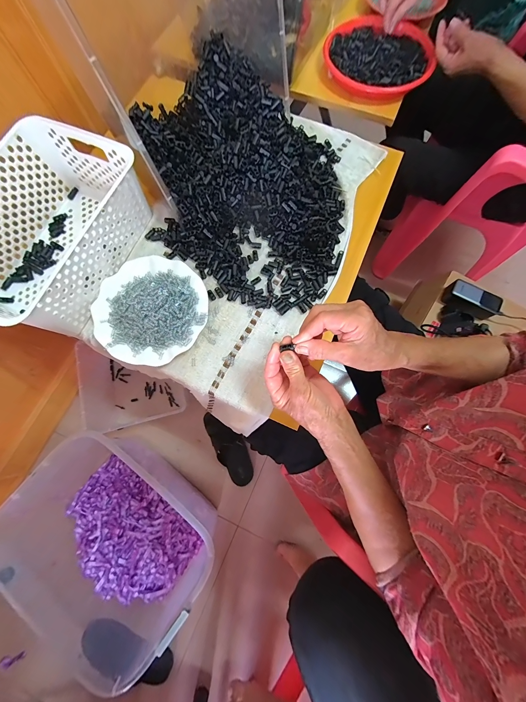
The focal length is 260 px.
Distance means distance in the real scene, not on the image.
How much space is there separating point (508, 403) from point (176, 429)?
83.1 centimetres

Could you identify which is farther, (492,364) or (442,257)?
(442,257)

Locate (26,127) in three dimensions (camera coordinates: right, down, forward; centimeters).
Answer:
(-36.4, -34.3, 39.4)

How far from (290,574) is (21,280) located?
94.8cm

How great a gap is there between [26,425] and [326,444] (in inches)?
35.60

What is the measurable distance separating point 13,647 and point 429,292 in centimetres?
156.4

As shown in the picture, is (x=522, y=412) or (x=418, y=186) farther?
(x=418, y=186)

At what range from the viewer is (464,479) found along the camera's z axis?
0.26 metres

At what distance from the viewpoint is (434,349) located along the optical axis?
1.056 ft

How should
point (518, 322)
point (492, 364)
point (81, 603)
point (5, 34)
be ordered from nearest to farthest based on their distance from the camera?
point (492, 364)
point (5, 34)
point (518, 322)
point (81, 603)

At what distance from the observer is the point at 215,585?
0.78 m

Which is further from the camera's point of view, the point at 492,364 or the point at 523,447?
the point at 492,364

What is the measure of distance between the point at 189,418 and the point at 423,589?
73.2 centimetres

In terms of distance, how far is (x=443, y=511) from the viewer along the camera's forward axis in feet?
0.82

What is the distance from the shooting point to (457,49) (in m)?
0.53

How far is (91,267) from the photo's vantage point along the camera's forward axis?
0.39 m

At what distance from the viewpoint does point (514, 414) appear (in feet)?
0.86

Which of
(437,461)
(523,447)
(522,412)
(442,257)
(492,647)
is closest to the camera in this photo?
(492,647)

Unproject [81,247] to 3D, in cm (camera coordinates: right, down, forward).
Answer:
(-25.5, -14.7, 36.1)

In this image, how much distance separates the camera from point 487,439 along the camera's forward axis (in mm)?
266

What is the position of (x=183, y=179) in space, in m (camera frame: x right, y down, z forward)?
(-0.136, -0.291, 0.435)

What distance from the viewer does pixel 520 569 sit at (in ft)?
0.60

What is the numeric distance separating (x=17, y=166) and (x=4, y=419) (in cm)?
62.4
